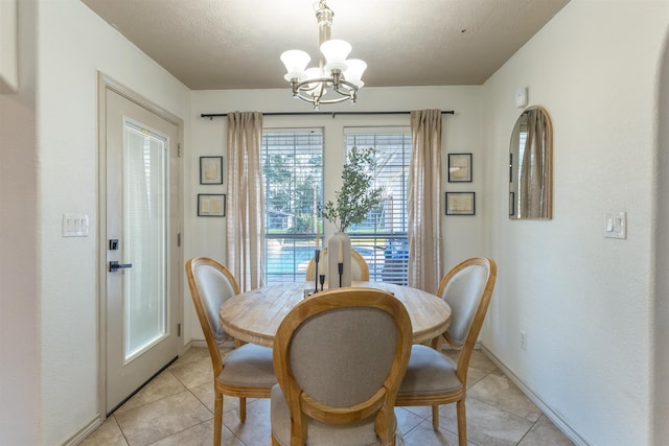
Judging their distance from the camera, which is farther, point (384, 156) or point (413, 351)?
point (384, 156)

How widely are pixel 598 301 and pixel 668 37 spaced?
121 cm

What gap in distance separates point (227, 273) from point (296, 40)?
1.66m

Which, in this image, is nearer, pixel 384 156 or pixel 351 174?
pixel 351 174

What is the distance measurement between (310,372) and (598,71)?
2.02 meters

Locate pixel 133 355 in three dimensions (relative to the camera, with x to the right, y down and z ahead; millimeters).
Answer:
(-1432, 945, 2309)

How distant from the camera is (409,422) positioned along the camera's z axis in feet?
6.58

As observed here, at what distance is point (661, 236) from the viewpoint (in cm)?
137

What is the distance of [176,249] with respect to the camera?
2.88 metres

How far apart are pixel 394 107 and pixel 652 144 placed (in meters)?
2.05

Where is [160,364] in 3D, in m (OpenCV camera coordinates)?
(-1.41, 1.15, 2.64)

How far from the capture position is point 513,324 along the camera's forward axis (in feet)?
8.17

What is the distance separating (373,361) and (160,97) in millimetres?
2657

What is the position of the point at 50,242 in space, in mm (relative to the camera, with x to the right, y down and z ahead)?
(-1465, 103, 1675)

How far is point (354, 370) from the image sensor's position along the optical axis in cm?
108

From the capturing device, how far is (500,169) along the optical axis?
2.73 meters

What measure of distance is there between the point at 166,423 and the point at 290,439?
1.30m

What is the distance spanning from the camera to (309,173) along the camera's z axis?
10.4ft

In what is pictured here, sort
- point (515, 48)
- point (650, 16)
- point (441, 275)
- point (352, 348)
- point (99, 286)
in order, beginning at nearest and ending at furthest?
point (352, 348), point (650, 16), point (99, 286), point (515, 48), point (441, 275)

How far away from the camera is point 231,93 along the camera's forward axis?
3.16m

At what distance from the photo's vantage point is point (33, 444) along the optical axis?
162cm

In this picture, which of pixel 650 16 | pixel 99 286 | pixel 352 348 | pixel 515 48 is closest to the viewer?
pixel 352 348

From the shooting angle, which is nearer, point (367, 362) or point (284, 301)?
point (367, 362)
